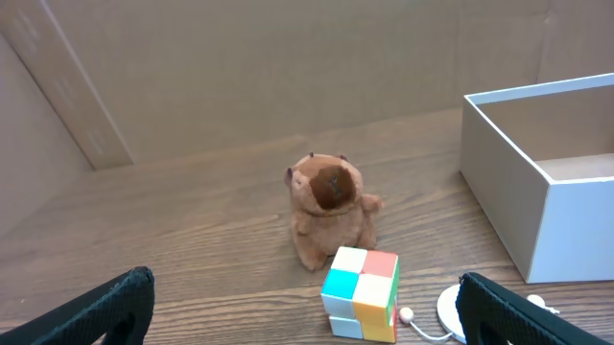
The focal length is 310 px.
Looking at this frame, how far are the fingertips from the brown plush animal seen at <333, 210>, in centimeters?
18.4
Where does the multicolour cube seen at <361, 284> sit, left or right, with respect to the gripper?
right
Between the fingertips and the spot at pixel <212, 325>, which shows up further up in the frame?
the fingertips
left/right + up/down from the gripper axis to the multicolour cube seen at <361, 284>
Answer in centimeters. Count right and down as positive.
4.0, 10.3
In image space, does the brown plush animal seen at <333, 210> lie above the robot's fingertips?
yes
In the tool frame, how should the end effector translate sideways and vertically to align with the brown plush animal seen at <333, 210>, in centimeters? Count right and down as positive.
2.3, 7.9
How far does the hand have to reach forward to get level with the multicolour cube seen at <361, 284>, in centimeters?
10.0
